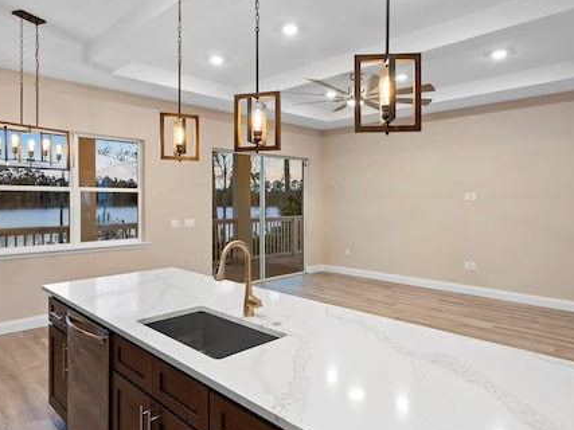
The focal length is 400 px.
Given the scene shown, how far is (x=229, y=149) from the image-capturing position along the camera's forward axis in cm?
635

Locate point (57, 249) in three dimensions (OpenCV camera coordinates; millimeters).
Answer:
(-2655, 391, 4595)

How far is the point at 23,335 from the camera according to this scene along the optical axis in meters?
4.23

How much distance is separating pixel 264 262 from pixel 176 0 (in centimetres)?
489

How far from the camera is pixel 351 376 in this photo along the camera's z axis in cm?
128

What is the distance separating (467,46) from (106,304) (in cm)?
367

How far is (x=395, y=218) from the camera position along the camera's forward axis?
22.8ft

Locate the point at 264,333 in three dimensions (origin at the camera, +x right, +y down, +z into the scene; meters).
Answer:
(-0.10, 0.53, 1.79)

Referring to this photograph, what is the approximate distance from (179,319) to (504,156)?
540 centimetres

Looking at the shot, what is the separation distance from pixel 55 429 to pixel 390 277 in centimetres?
553

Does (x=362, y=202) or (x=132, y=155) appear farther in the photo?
(x=362, y=202)

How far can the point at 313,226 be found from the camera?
25.9 ft

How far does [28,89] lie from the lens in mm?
4341

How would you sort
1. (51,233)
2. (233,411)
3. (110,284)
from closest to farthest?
(233,411) → (110,284) → (51,233)

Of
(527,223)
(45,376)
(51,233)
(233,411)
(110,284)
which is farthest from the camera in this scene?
(527,223)

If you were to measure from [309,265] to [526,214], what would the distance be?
3.77 metres

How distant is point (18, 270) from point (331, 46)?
4.16 m

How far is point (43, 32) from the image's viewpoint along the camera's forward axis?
3.91 m

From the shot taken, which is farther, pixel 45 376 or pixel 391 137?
pixel 391 137

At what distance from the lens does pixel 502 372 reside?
1329 millimetres

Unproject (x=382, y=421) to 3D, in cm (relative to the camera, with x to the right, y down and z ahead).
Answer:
(24, 52, 103)

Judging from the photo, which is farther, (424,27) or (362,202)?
(362,202)

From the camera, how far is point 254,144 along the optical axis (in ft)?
6.92
